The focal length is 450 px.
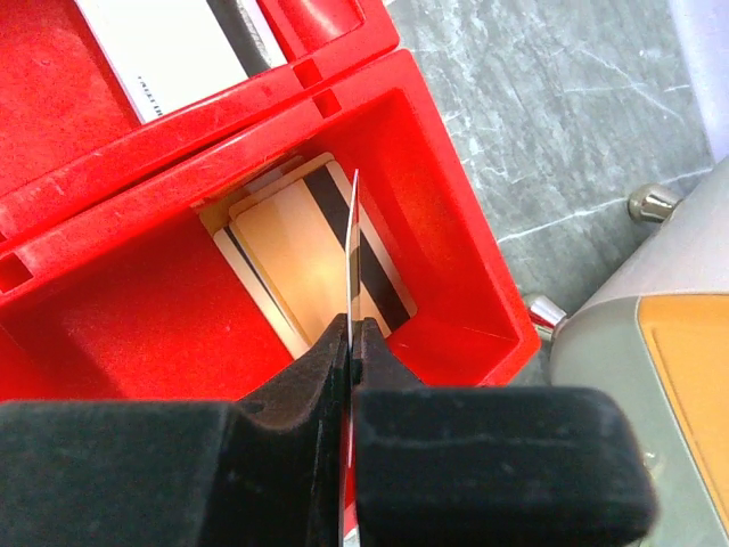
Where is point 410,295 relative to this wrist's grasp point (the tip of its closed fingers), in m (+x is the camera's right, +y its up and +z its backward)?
(0.022, 0.004, -0.078)

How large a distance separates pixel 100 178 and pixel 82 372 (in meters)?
0.101

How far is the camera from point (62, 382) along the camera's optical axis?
0.169 m

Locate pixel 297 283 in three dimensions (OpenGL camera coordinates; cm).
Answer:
(-3.4, -0.6, -20.1)

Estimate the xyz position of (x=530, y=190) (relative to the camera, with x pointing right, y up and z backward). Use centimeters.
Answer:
(9.5, 4.8, -27.0)

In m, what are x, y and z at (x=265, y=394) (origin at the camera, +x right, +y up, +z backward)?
(-0.020, -0.023, -0.083)

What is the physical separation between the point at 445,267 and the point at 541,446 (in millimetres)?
154

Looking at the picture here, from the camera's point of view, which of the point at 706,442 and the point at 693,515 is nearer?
the point at 706,442

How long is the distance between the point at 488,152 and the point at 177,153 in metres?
0.186

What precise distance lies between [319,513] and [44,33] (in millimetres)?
189

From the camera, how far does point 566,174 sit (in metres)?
0.282

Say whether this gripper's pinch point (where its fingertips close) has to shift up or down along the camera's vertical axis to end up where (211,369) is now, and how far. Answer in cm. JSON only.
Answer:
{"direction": "down", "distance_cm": 2.6}

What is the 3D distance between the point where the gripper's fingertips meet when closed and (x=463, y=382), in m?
0.046

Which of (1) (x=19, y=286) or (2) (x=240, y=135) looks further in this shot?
(2) (x=240, y=135)

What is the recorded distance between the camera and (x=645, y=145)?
0.314m

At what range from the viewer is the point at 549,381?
272 millimetres

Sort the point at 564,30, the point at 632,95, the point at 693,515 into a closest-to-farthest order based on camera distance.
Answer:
the point at 693,515, the point at 564,30, the point at 632,95

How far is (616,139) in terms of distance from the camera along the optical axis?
30.1cm

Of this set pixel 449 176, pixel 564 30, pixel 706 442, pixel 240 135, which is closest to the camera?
pixel 240 135

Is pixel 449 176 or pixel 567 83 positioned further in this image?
pixel 567 83

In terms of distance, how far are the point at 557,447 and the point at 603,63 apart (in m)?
0.331

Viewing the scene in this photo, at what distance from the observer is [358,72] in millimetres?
134

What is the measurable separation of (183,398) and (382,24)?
0.531 feet

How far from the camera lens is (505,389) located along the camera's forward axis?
0.034 metres

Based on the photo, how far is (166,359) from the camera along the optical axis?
18.4 cm

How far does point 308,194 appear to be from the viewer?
19.9cm

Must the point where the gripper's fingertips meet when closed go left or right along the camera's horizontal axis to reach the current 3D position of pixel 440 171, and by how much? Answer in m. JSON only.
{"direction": "right", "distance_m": 0.025}
